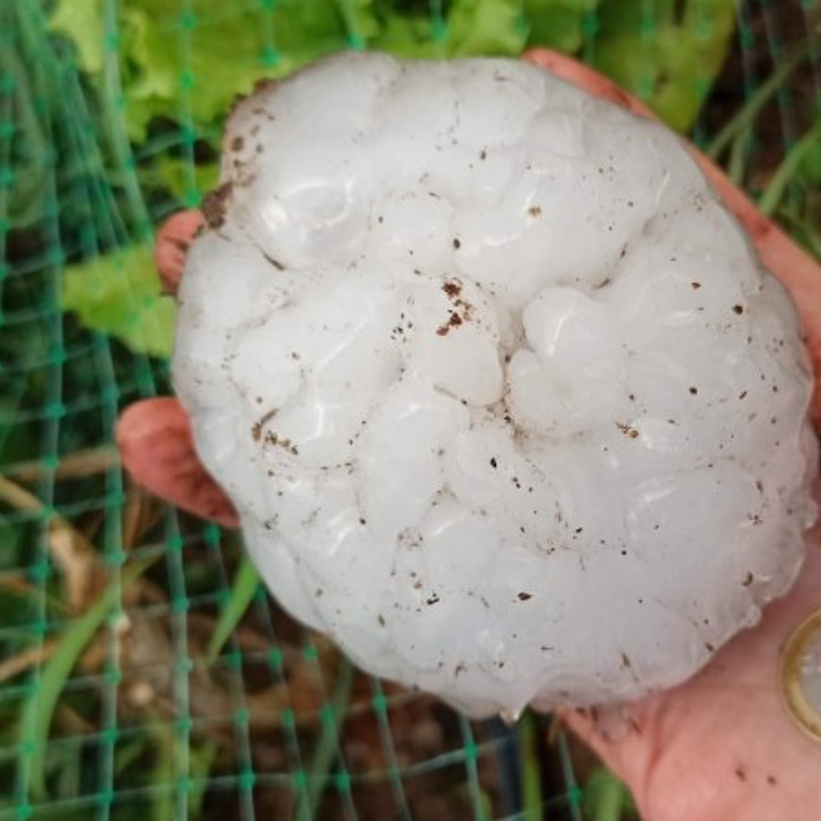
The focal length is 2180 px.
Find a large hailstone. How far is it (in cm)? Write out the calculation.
Pixel: (491, 384)
Edges: (256, 93), (710, 652)
Size in the image = sqrt((710 - 256)^2 + (652 - 93)^2) = 720 px
Actual size: about 10.0 cm
Distance from the camera = focal length * actual size / size in the image = 2180 * 10.0 / 720 = 30.3 cm
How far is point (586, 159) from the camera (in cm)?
30.5
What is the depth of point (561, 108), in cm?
31.2
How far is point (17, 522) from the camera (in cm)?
38.6
